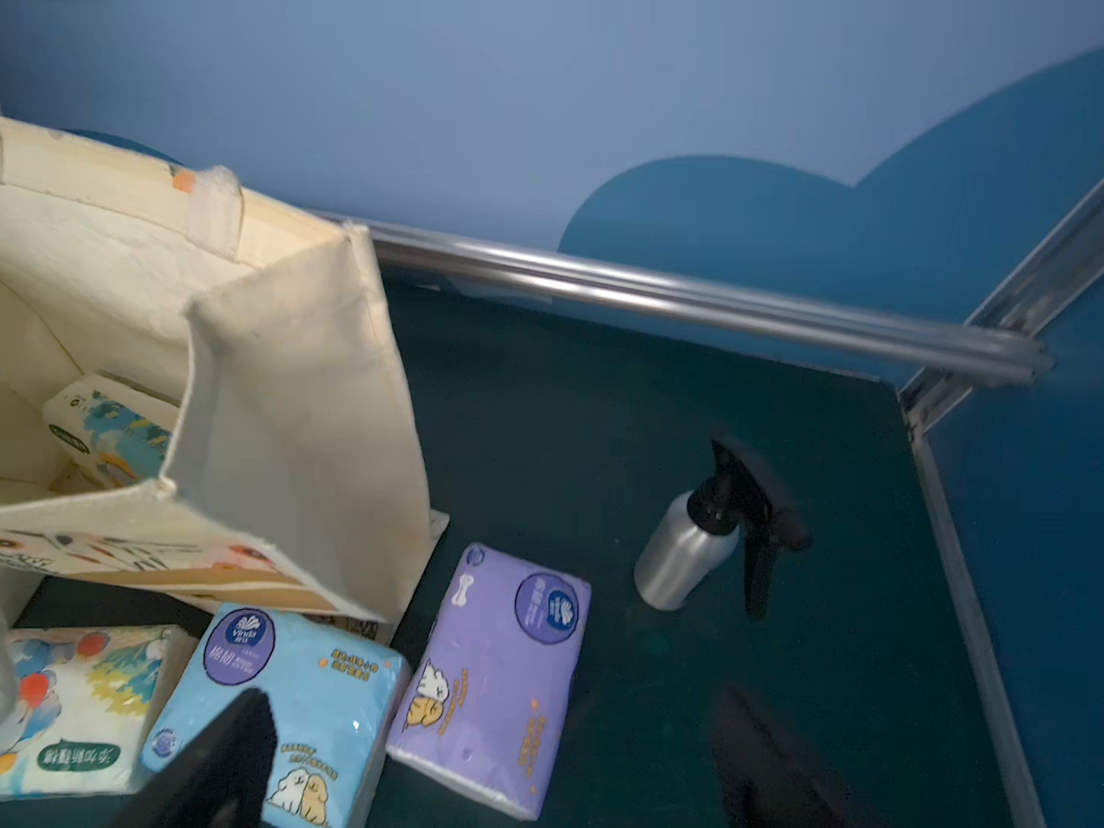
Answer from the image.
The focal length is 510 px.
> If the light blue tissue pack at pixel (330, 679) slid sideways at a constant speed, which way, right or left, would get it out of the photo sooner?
Left.
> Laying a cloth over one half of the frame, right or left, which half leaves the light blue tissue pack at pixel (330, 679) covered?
Left.
